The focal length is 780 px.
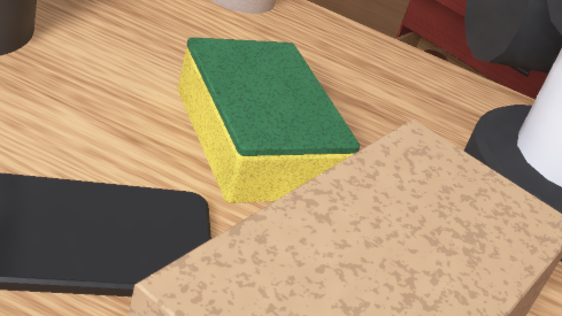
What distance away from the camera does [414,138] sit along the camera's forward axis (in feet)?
1.18

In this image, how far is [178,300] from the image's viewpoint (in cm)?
24.9

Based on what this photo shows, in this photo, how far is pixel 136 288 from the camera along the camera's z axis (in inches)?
9.89

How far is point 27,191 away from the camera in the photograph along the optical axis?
39.3 cm

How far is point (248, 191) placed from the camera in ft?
1.41

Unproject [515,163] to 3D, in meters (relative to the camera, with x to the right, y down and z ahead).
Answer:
(0.145, 0.004, 0.474)

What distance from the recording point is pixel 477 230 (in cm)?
31.5

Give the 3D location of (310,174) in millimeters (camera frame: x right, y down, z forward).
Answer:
(17, 9, 438)

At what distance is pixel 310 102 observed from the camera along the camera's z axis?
1.514ft

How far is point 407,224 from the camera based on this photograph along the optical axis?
30.7 centimetres

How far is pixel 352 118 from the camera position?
1.757 ft
